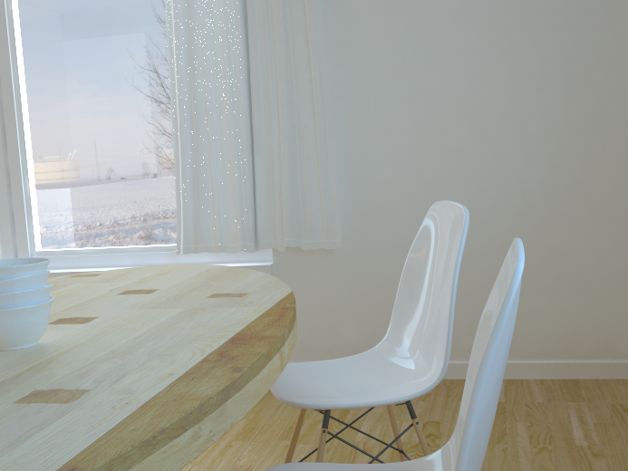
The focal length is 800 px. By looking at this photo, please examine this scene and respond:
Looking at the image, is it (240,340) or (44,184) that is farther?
(44,184)

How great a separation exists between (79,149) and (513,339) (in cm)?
225

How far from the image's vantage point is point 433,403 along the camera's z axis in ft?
10.7

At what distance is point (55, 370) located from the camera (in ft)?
4.26

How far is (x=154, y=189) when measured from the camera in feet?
12.7

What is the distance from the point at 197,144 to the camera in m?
3.60

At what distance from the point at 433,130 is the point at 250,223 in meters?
0.90

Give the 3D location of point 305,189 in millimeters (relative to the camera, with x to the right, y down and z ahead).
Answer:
(-36, -203, 3541)

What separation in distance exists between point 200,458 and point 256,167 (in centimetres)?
132

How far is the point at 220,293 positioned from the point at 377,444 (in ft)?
3.96

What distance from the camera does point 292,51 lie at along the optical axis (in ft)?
11.5

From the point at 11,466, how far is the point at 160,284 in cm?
123

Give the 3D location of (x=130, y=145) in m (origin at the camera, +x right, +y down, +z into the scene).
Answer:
(-0.89, -0.44, 3.88)

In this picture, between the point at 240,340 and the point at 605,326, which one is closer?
the point at 240,340

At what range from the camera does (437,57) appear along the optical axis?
343 cm

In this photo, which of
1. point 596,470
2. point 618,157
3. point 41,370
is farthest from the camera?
point 618,157

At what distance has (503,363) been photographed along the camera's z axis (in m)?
1.11

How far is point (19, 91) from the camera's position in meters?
3.96

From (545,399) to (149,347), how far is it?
221 cm

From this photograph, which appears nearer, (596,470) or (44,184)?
(596,470)

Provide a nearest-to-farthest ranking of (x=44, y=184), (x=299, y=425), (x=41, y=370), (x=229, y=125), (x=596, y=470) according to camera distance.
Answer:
(x=41, y=370) < (x=299, y=425) < (x=596, y=470) < (x=229, y=125) < (x=44, y=184)

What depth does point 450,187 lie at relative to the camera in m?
3.48

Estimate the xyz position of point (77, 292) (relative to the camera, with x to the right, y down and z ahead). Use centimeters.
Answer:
(-61, 15, 209)
